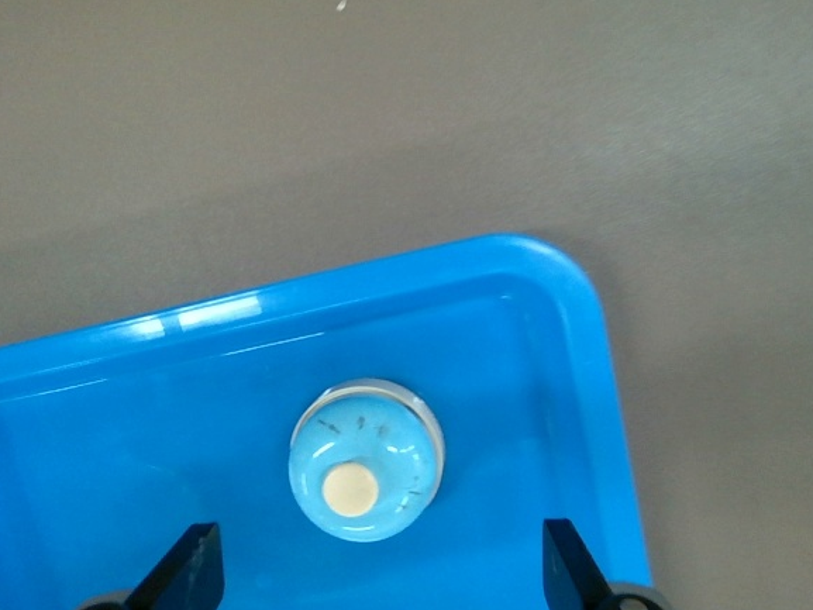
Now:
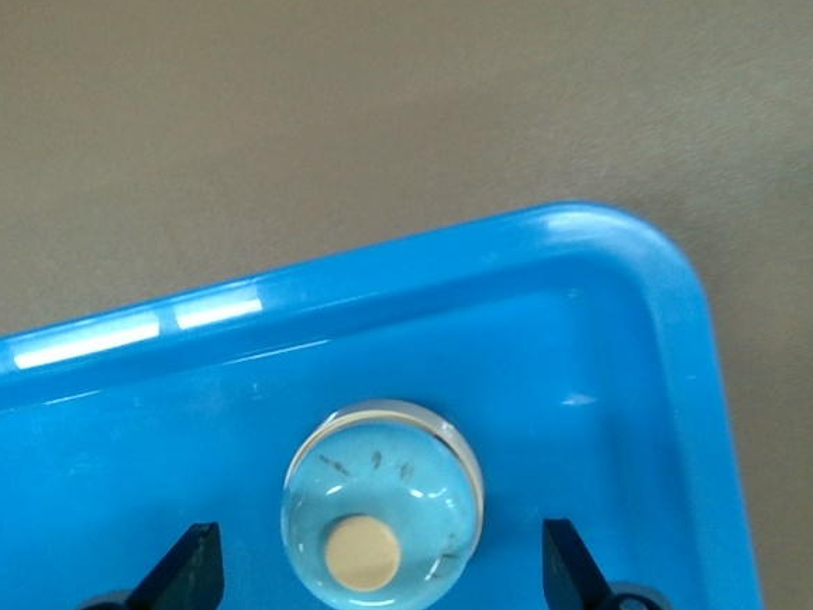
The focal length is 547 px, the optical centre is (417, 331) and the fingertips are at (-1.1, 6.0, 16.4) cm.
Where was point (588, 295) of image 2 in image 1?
[518, 301]
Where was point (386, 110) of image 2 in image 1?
[370, 154]
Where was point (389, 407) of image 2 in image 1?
[370, 384]
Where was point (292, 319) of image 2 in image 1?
[294, 318]
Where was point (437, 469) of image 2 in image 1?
[406, 430]
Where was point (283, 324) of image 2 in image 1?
[288, 322]
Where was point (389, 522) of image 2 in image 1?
[370, 468]
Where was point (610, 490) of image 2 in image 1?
[536, 445]
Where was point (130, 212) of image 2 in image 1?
[166, 230]
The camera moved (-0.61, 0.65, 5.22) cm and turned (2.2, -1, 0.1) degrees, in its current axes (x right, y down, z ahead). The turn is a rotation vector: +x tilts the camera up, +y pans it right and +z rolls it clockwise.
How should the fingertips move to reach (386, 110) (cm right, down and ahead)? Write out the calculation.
In image 1: (370, 154)
Lens distortion: small
Corrected for the turn = (370, 154) rotated by (-2.2, 1, -0.1) degrees = (380, 177)
Shift in y = 177 - 110 = 67 px
Pixels from centre = 177 - 331 = -154 px
Depth = (focal length * move down - pixels from centre * move ahead) / shift = (547 * 0.65 - (-154) * 5.22) / 67 = (355.55 - (-803.88)) / 67 = 1159.43 / 67 = 17.3 cm
Right of the camera = (x - centre x) * depth / focal length = (386 - 417) * 17.3 / 547 = -1.0 cm
Down from the camera = (y - centre y) * depth / focal length = (110 - 331) * 17.3 / 547 = -7.0 cm
From the fingertips = (right, down, depth) - fingertips = (-1.0, -7.0, 17.3) - (-1.1, 6.0, 16.4) = (0.1, -13.0, 0.9) cm
Between the fingers? no
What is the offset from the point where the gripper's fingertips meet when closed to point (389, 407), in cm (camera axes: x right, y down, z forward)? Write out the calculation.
In image 1: (370, 384)
Lens distortion: small
Corrected for the turn = (370, 384) rotated by (-2.2, 1, -0.1) degrees = (380, 405)
Shift in x = 380 - 389 = -9 px, too small to triangulate
Estimated depth ~ 17.1 cm
Right of the camera = (x - centre x) * depth / focal length = (389 - 417) * 17.1 / 547 = -0.9 cm
Down from the camera = (y - centre y) * depth / focal length = (407 - 331) * 17.1 / 547 = 2.4 cm
From the fingertips = (right, down, depth) - fingertips = (-0.9, 2.4, 17.1) - (-1.1, 6.0, 16.4) = (0.2, -3.6, 0.7) cm
Between the fingers? no
